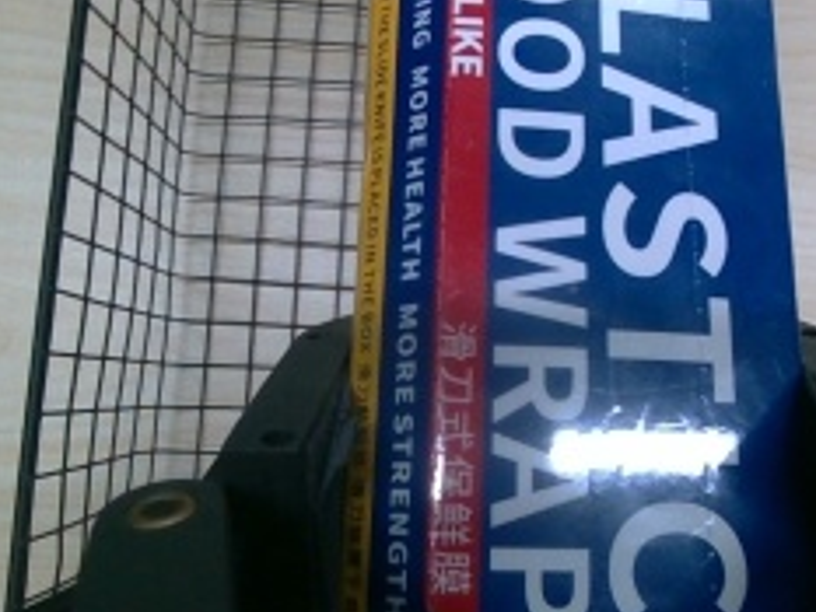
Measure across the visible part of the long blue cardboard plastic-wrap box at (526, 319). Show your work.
True size ≈ 5.2 cm
Edge pixels: (358, 319), (796, 319)
Size in the image = 796 - 358 = 438 px
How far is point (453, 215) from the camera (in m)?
0.088
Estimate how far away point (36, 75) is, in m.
0.235
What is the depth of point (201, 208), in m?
0.236
